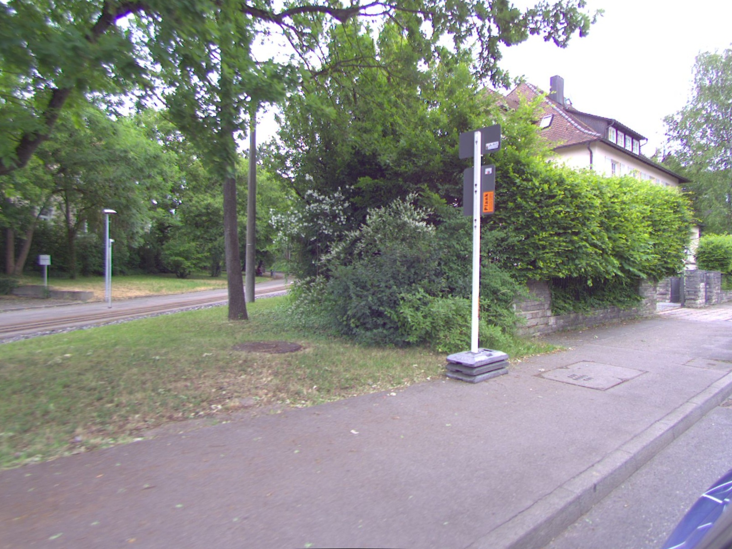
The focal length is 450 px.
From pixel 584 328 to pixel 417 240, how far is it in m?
4.89

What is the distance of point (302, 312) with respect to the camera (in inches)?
433

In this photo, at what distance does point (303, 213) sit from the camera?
11.9 m

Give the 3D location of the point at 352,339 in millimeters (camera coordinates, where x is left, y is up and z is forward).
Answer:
(223, -1073, 7800)

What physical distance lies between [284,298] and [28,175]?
40.0ft

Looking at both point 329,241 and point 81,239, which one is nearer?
point 329,241

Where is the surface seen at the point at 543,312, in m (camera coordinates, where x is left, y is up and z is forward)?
(-3.64, -0.74, 9.42)

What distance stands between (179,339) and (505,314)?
5.42 metres

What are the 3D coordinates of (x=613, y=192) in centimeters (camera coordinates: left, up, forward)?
(-525, 167, 979)

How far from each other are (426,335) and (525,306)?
109 inches

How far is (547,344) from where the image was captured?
7.74 m

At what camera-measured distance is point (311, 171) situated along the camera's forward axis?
1179 cm

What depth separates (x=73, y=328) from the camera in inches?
376

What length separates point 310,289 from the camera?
9128 mm

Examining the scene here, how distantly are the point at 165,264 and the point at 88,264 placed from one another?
958cm

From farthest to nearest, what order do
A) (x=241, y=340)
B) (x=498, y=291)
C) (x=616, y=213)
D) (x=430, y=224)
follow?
(x=616, y=213)
(x=430, y=224)
(x=498, y=291)
(x=241, y=340)

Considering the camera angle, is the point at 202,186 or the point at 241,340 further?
the point at 202,186

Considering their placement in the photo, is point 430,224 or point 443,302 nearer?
point 443,302

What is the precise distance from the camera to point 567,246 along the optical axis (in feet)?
29.3

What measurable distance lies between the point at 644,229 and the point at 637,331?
7.20 ft

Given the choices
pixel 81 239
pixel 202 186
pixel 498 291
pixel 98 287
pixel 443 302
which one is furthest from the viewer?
pixel 202 186

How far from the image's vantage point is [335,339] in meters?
7.78

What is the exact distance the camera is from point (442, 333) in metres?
6.83
